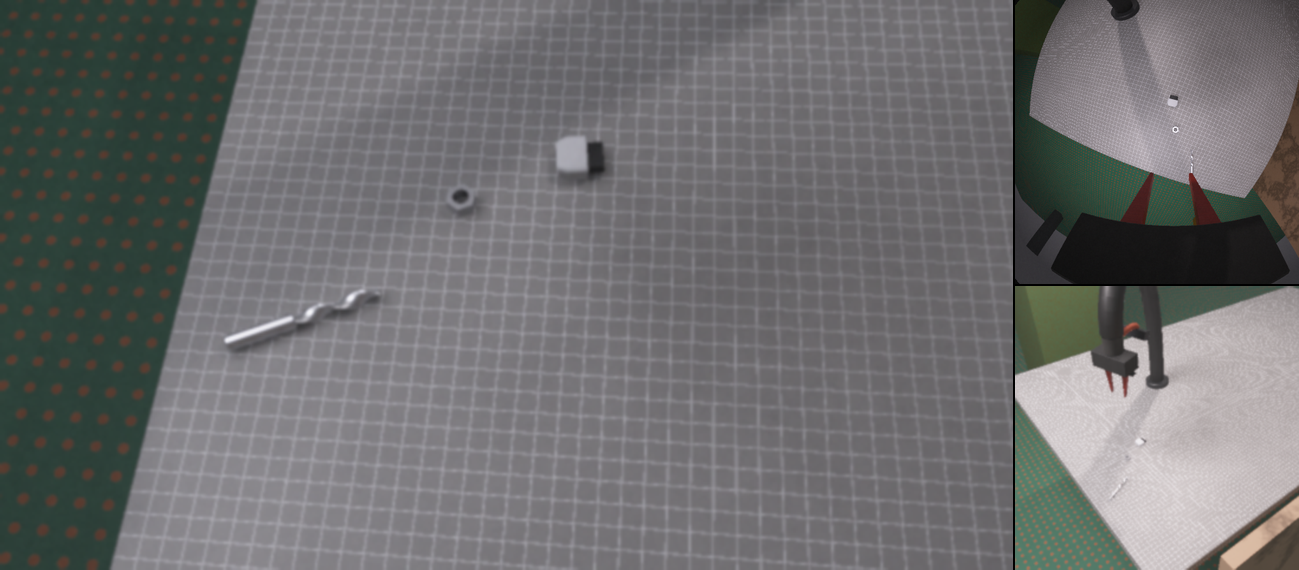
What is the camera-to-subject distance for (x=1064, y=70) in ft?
1.096

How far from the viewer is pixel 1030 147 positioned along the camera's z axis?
167.6cm

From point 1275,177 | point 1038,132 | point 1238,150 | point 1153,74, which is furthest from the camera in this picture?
point 1038,132

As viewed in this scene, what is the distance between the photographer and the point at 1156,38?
278 mm

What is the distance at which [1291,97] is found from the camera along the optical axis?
0.253 meters

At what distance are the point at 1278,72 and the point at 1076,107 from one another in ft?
2.238

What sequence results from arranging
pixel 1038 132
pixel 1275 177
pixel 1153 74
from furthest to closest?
pixel 1038 132
pixel 1275 177
pixel 1153 74

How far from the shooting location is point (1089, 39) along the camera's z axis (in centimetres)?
29.3

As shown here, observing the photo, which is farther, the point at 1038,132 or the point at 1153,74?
the point at 1038,132

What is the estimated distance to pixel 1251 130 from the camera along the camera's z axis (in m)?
0.318

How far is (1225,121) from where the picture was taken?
32.4cm

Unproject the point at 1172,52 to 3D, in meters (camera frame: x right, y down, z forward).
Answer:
(0.033, -0.239, 0.286)

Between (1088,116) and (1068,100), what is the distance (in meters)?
0.108

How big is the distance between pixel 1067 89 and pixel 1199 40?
446 millimetres

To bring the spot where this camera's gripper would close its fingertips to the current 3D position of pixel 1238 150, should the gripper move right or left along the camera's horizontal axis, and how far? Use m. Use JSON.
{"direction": "right", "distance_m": 0.235}

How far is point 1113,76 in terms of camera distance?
0.326m

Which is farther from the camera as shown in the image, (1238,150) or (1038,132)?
(1038,132)

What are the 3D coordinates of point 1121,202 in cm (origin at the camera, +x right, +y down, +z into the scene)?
(-51.0, 83.7, 164.8)

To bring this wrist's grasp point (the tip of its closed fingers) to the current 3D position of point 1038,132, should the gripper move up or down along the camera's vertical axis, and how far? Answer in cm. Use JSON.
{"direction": "up", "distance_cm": 18.5}

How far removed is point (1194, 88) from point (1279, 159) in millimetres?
513

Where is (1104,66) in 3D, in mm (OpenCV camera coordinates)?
(-162, -219, 320)

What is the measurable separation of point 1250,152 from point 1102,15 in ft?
2.221

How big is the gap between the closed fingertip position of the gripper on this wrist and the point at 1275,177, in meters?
0.579

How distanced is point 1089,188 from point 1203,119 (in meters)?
1.911

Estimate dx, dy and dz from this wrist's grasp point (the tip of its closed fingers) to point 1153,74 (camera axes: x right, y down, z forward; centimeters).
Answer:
(-2.8, -21.3, 17.6)

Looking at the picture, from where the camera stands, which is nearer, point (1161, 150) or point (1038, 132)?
point (1161, 150)

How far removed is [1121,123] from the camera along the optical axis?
0.366 m
